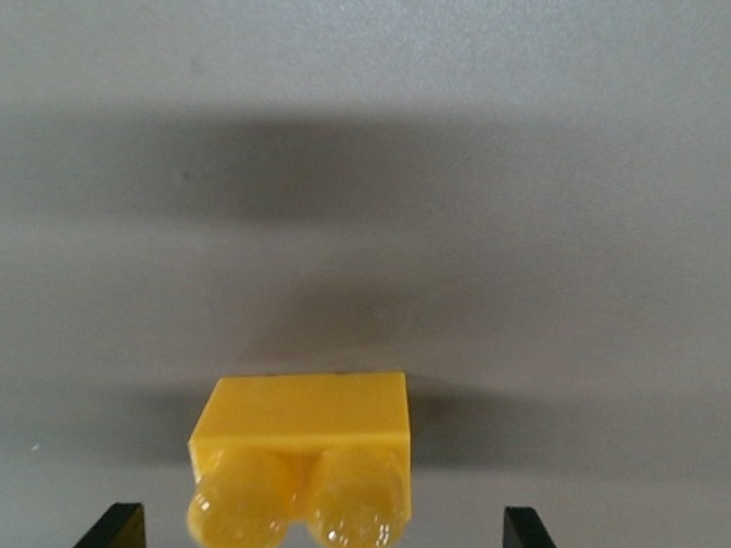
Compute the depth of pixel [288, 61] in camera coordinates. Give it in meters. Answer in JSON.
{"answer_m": 0.170}
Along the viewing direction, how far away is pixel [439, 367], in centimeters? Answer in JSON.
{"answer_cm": 20.1}
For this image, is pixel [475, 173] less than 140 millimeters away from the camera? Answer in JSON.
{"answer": false}
